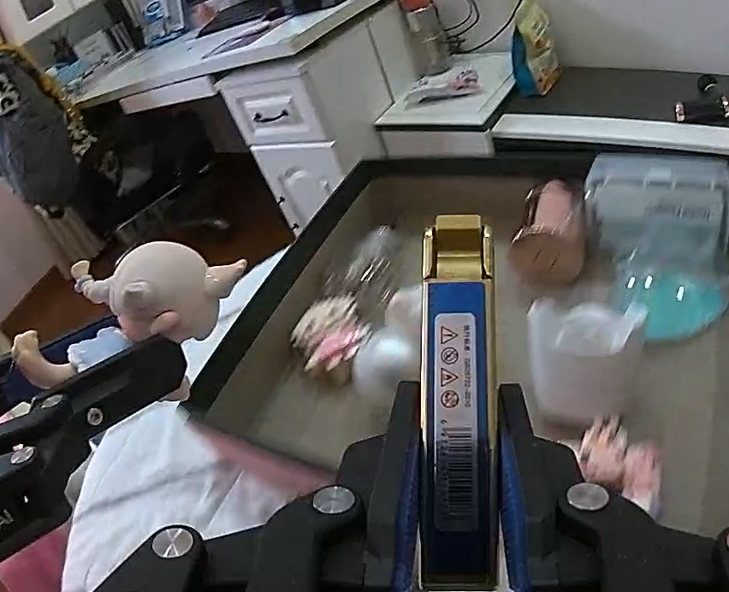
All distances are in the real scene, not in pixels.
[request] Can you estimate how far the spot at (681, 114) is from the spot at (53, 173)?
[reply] 1.740 m
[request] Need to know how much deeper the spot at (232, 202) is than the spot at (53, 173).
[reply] 0.731 m
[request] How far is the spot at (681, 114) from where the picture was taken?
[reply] 0.877 m
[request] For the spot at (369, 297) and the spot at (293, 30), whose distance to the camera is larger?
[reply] The spot at (293, 30)
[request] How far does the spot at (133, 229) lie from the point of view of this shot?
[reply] 1.895 m
